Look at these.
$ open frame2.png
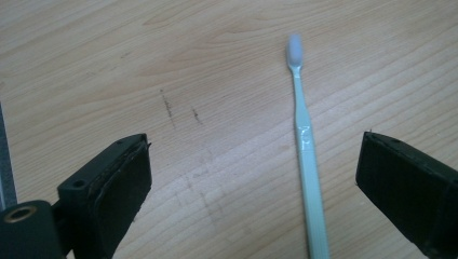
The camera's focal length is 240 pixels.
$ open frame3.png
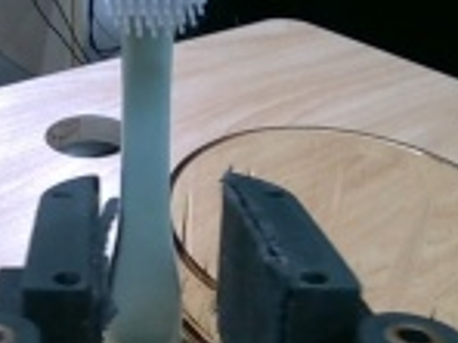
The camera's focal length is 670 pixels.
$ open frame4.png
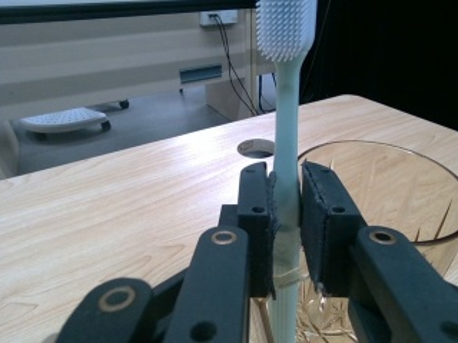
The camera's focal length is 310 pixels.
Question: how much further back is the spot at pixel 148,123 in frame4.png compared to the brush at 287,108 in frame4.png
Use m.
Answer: ~1.799 m

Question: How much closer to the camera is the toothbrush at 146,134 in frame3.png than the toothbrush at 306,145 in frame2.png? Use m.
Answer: 0.092 m

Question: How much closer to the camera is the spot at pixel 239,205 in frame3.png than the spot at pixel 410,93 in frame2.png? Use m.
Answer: 0.092 m

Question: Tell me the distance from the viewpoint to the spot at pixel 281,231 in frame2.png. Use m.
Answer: ~0.170 m

